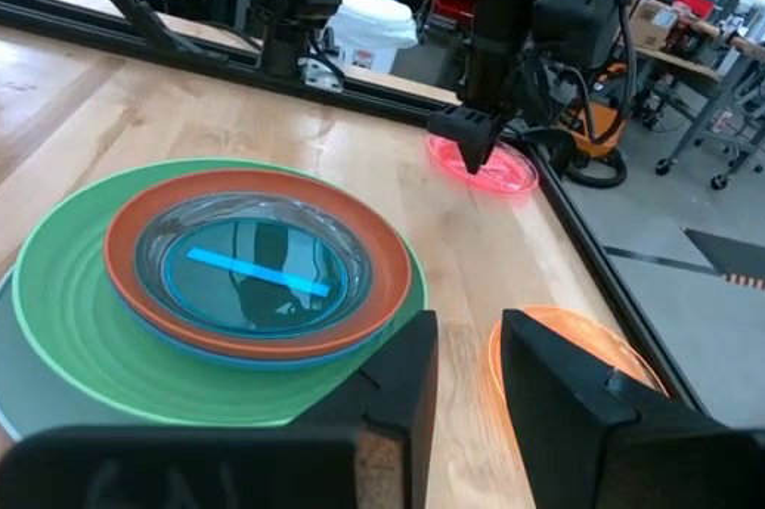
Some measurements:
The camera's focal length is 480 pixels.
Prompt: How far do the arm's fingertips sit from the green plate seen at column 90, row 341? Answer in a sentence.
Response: From the end effector fingertips to the green plate seen at column 90, row 341 it is 25.2 cm.

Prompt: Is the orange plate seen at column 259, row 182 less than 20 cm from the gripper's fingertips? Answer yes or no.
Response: No

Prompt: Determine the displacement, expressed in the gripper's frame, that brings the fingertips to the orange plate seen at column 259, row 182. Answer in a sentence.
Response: The fingertips will meet the orange plate seen at column 259, row 182 after a gripper-frame move of 14.1 cm left, 3.0 cm down and 28.0 cm forward.

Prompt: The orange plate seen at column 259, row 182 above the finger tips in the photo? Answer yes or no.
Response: Yes.

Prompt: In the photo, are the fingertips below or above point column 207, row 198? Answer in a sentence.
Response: The fingertips appear below point column 207, row 198 in the photo.

